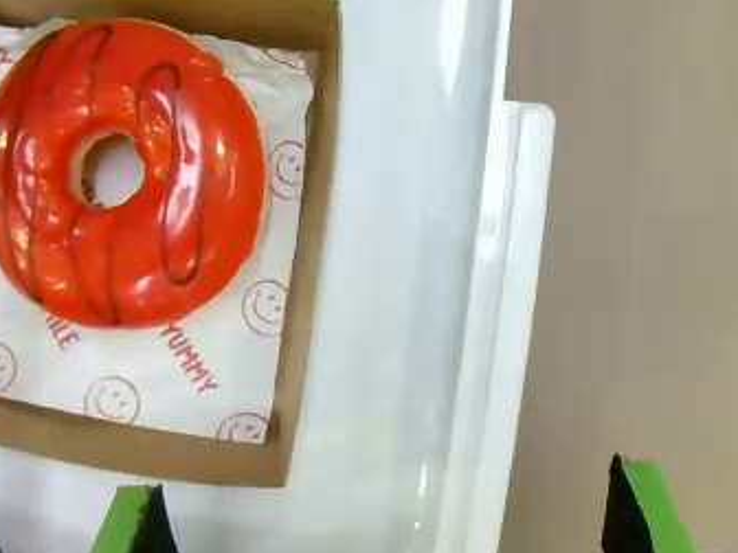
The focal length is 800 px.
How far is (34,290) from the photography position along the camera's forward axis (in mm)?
220

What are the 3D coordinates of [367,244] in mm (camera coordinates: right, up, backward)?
(0, 10, -248)

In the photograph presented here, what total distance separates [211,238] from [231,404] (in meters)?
0.060

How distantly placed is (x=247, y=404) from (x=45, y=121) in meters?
0.108

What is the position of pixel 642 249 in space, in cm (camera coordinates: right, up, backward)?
(9.0, 0.9, -25.1)

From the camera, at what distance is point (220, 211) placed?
0.717 feet

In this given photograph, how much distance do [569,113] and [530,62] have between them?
0.021 m

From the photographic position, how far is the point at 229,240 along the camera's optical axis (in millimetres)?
221

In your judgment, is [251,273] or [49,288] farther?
[251,273]

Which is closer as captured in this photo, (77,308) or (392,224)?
(77,308)

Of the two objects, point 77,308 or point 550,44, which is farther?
point 550,44

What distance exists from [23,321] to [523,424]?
16.9cm

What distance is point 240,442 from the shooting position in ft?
0.804

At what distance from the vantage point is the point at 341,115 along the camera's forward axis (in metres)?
0.245

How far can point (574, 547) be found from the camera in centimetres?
25.9

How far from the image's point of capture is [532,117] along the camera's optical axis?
22.2 centimetres

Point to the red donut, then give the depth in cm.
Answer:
(119,174), 24.0 cm

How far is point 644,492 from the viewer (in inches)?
4.94
